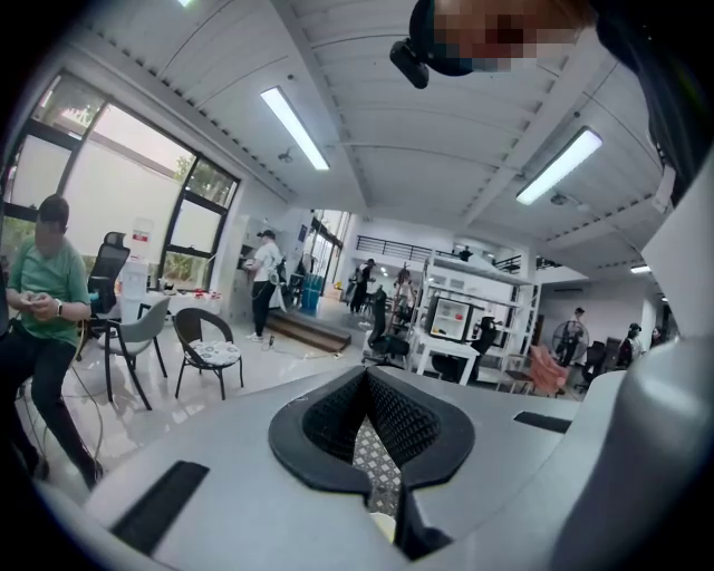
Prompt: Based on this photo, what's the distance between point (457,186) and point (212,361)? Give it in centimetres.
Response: 327 cm

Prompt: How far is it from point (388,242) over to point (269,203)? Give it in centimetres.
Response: 352 cm

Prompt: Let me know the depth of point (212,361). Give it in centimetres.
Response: 84 cm

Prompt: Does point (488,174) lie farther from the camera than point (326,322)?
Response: nope

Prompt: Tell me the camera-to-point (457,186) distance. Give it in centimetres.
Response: 203 cm

